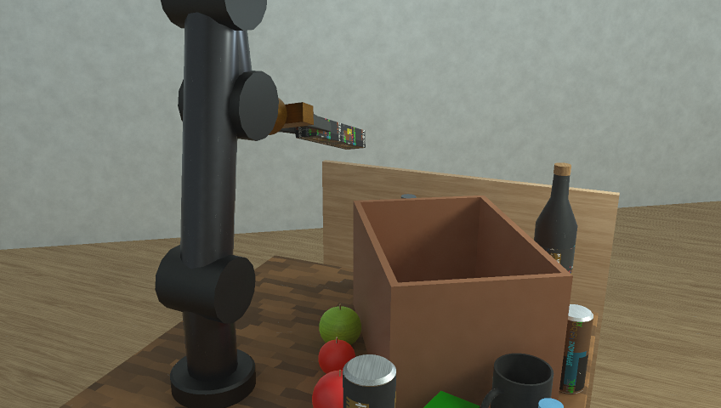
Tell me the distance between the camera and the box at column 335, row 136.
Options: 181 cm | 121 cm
121 cm
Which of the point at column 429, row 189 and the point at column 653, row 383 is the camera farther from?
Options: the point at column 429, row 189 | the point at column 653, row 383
the point at column 653, row 383
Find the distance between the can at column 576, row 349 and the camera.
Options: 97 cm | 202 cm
97 cm
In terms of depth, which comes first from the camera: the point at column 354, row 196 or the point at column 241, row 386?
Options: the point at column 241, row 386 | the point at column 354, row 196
the point at column 241, row 386
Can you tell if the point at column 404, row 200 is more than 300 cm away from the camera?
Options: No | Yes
No
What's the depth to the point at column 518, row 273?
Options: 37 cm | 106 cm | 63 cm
106 cm
